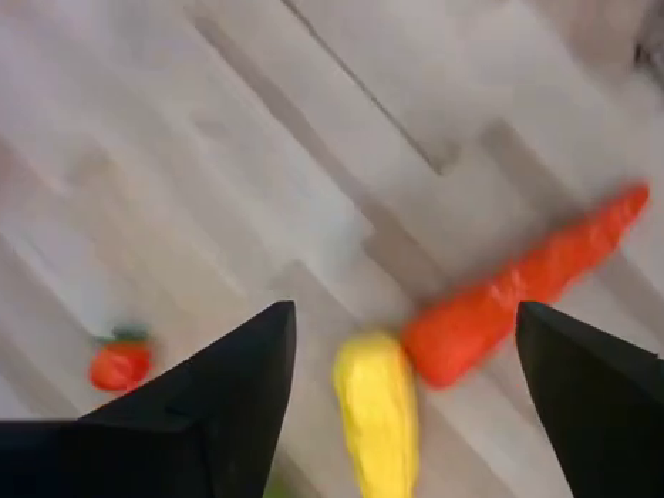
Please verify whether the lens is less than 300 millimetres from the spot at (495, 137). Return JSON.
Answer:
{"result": true}
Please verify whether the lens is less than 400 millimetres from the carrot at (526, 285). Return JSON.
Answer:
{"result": true}
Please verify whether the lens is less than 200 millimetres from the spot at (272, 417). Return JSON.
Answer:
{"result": true}
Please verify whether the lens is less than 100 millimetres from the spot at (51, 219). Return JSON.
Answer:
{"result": false}
